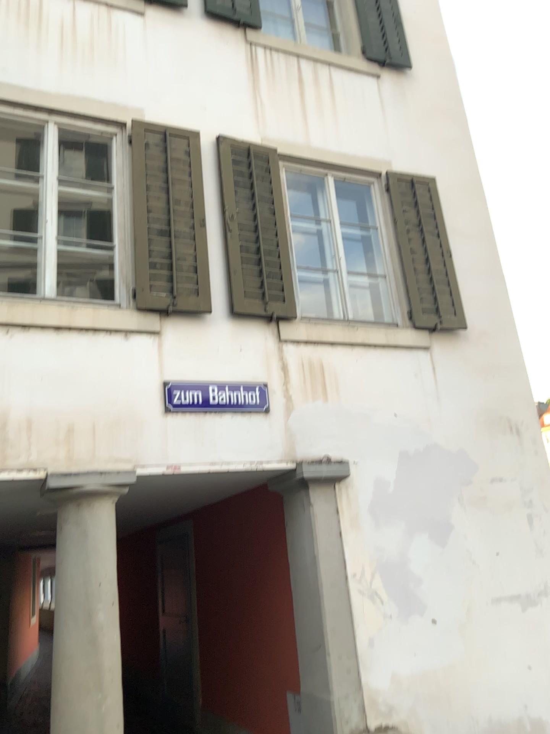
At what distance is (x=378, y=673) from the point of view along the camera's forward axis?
4.02 metres

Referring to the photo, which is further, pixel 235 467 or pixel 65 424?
pixel 235 467

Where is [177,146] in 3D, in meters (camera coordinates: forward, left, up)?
(4.68, 0.75, 1.67)

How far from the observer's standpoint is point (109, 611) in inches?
137

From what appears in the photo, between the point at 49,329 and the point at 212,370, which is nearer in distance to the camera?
the point at 49,329

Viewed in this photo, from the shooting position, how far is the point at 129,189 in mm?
4410

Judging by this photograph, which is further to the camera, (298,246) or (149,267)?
(298,246)

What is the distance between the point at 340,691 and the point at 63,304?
9.90 feet

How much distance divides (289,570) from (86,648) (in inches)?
63.8

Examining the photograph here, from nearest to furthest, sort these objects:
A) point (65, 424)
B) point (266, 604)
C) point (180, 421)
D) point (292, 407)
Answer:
point (65, 424), point (180, 421), point (292, 407), point (266, 604)

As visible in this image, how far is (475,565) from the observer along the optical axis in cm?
461

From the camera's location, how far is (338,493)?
428cm

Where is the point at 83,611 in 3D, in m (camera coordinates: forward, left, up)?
(3.44, 1.08, -1.38)

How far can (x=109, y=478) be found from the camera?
3.69 m

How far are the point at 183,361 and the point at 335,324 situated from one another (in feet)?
4.36

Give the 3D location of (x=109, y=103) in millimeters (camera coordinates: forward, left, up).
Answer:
(4586, 1253, 1959)

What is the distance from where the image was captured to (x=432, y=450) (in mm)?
4797

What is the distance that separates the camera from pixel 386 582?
14.0ft

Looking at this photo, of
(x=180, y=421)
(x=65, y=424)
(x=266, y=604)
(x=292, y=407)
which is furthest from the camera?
(x=266, y=604)

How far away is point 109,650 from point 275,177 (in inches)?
142

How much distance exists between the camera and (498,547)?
475 centimetres

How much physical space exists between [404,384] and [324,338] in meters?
0.77

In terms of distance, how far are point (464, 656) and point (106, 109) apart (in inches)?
186
